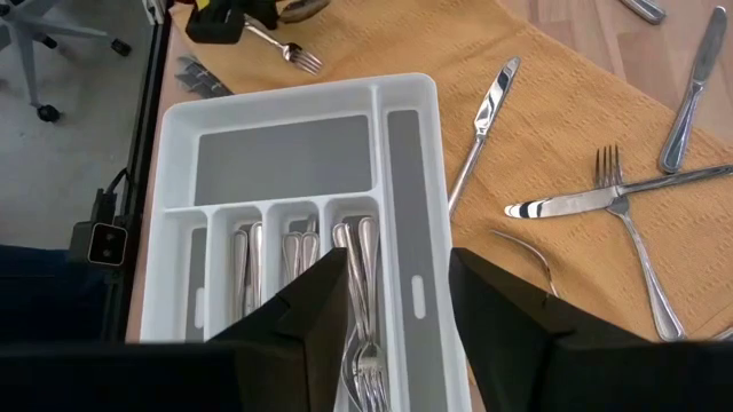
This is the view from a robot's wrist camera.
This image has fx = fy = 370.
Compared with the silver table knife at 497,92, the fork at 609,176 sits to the right in the photo.
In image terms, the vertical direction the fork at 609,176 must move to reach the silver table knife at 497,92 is up.
